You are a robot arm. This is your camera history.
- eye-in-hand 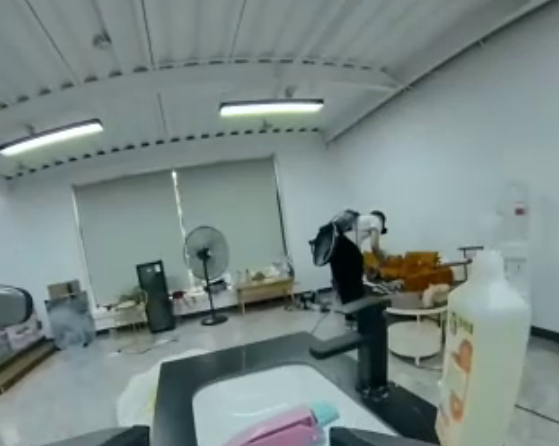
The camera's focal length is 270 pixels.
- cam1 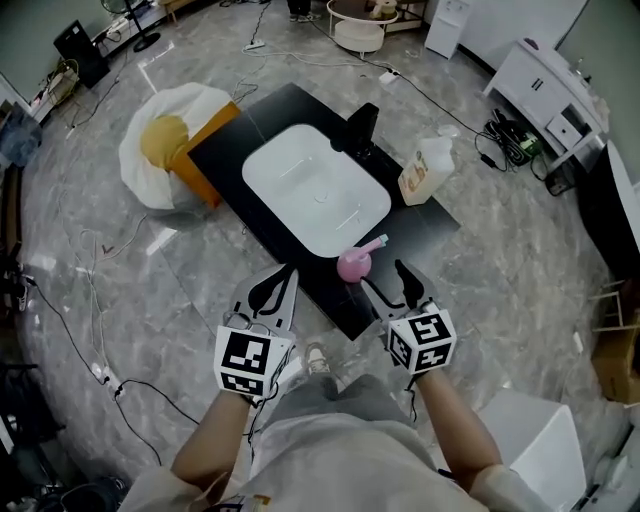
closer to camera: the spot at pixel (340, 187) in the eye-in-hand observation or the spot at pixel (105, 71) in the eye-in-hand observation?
the spot at pixel (105, 71) in the eye-in-hand observation
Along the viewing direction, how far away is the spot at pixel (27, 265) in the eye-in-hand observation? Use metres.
3.02 meters
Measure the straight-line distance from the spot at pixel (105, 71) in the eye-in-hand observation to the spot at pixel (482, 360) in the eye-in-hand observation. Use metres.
2.88 meters
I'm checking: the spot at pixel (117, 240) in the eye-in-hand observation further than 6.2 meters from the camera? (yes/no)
no
